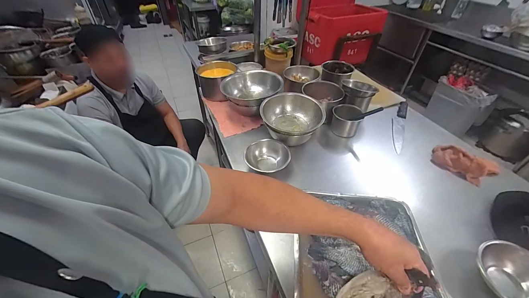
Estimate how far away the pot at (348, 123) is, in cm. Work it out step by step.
Edge pixels: (346, 104), (346, 138)
Physical size ≈ 13.7 cm
Size in the image = 138 − 104 = 34 px
Focal length ≈ 230 px
Depth = focal length × physical size ÷ size in the image = 230 × 13.7 ÷ 34 = 92.7 cm
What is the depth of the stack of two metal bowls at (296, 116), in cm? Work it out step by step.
Edge pixels: (260, 115), (326, 115)
Physical size ≈ 24.4 cm
Size in the image = 326 − 260 = 66 px
Depth = focal length × physical size ÷ size in the image = 230 × 24.4 ÷ 66 = 85.0 cm
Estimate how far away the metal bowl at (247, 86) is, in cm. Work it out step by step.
Edge pixels: (220, 89), (283, 82)
Physical size ≈ 27.2 cm
Size in the image = √((283 − 220)² + (89 − 82)²) = 63 px
Depth = focal length × physical size ÷ size in the image = 230 × 27.2 ÷ 63 = 99.3 cm
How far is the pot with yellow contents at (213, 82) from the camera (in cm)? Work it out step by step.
Edge pixels: (195, 71), (237, 71)
Physical size ≈ 20.1 cm
Size in the image = 237 − 195 = 42 px
Depth = focal length × physical size ÷ size in the image = 230 × 20.1 ÷ 42 = 110.1 cm
